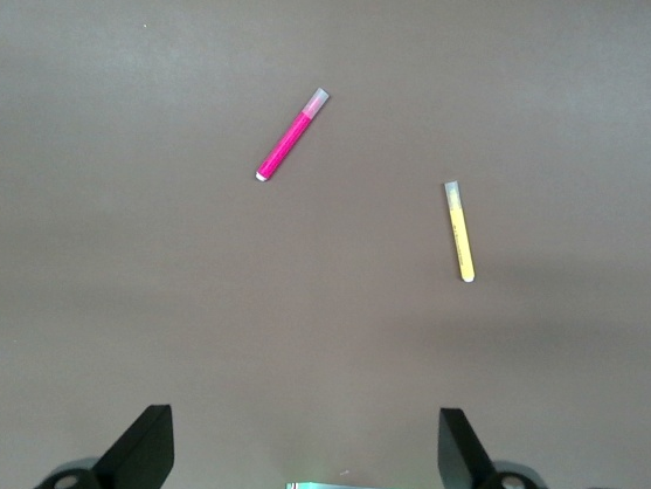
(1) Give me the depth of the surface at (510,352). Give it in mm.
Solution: 616 mm
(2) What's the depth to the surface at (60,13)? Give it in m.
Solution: 0.551 m
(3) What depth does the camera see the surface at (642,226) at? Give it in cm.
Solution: 56.5 cm
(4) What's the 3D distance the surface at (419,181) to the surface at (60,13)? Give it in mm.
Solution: 477 mm
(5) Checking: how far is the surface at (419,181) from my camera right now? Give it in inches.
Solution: 22.5 in
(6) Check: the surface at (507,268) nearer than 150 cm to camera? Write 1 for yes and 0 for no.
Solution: 1
